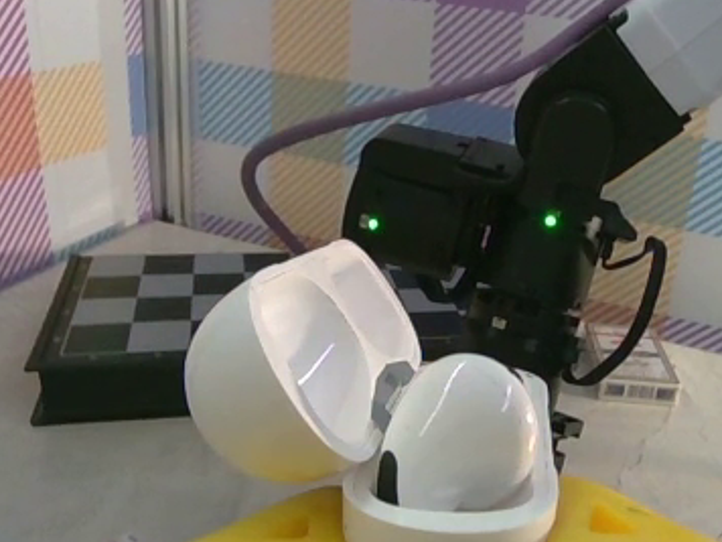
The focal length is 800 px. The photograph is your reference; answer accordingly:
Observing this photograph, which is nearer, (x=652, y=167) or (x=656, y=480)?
(x=656, y=480)

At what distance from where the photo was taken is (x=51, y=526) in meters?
0.452

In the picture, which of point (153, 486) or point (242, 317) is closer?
point (242, 317)

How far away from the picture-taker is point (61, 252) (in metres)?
0.818

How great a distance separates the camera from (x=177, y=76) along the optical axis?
2.842ft

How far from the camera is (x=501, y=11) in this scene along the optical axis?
71.7cm

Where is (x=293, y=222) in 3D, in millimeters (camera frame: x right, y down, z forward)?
(-74, -55, 896)

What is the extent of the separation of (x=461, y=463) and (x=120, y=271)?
0.613 m

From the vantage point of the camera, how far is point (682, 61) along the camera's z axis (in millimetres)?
316

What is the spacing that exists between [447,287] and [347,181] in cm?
43.6

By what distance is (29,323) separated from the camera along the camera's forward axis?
65.4 centimetres

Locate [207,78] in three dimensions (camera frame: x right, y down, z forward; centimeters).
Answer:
(-16.5, -21.0, 87.6)

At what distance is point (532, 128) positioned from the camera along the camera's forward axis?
0.341 m

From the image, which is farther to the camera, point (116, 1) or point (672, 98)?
point (116, 1)

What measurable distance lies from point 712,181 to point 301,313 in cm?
68.9

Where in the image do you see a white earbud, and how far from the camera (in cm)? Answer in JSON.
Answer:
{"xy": [461, 435], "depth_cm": 7.6}

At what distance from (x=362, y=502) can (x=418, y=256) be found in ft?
1.032

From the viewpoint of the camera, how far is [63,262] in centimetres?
82.0
